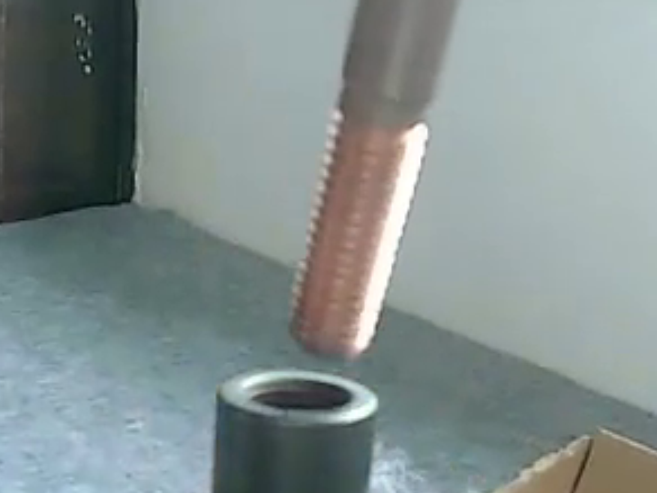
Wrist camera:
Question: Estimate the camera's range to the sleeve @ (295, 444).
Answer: 4.3 inches

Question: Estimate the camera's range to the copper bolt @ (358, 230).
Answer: 4.1 inches

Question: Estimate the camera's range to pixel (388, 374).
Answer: 21.4 inches

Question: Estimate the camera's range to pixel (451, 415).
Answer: 19.7 inches

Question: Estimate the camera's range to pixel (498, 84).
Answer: 22.0 inches

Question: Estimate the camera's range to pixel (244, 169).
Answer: 28.4 inches

